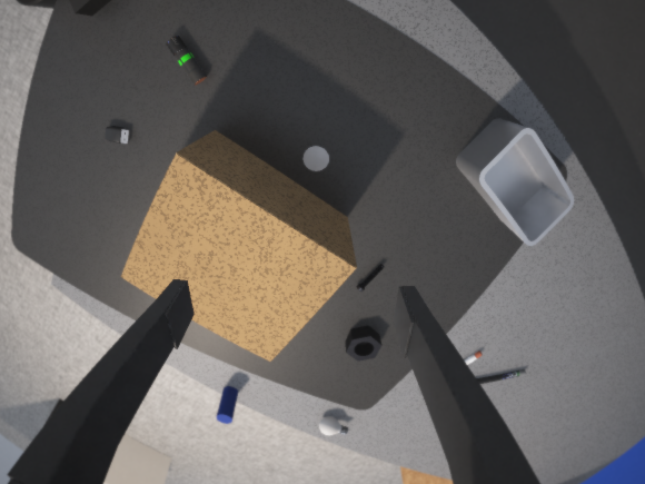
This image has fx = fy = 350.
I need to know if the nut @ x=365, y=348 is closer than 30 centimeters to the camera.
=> No.
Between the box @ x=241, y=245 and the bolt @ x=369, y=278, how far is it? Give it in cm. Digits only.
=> 17.0
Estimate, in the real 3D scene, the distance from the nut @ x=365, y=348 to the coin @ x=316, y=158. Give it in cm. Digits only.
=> 24.3
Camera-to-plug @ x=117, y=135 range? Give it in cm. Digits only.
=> 29.5
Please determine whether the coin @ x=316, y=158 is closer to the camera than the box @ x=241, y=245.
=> No.
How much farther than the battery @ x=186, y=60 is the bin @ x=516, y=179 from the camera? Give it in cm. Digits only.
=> 6.4
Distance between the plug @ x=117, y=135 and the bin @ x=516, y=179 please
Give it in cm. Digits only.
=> 41.5
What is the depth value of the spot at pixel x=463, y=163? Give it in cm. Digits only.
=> 30.6
